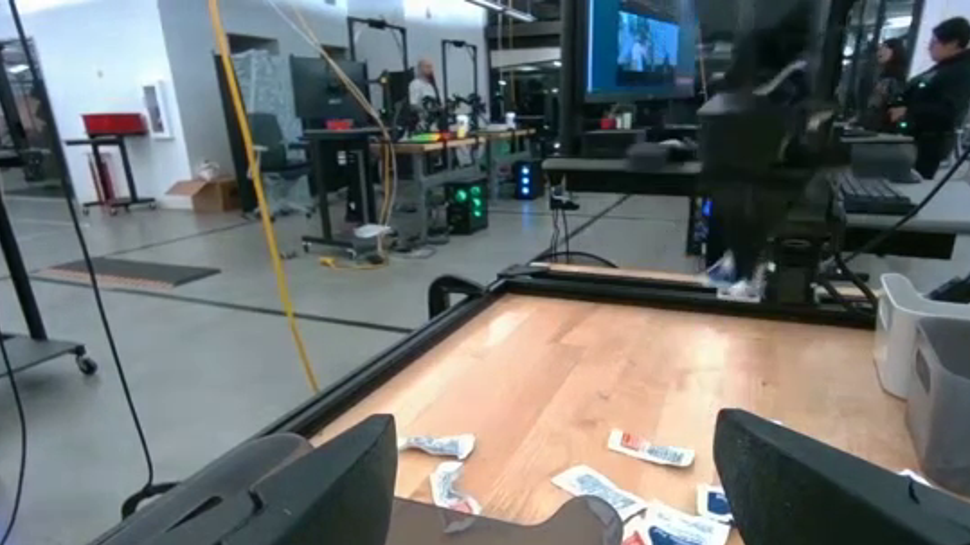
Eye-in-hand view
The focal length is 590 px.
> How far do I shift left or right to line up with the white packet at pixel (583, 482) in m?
For the white packet at pixel (583, 482): 0.047 meters to the right.
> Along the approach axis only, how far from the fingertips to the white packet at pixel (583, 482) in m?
Approx. 0.241 meters.
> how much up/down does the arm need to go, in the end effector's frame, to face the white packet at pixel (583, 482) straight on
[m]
Jog 0.178 meters down.
